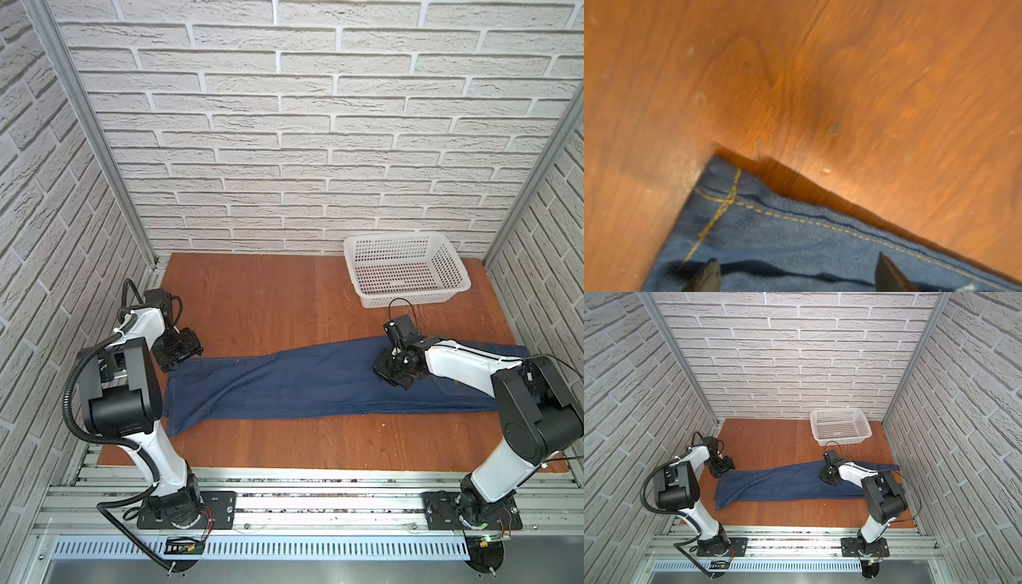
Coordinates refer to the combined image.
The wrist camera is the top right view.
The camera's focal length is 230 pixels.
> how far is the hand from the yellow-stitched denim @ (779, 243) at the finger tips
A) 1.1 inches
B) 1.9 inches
A
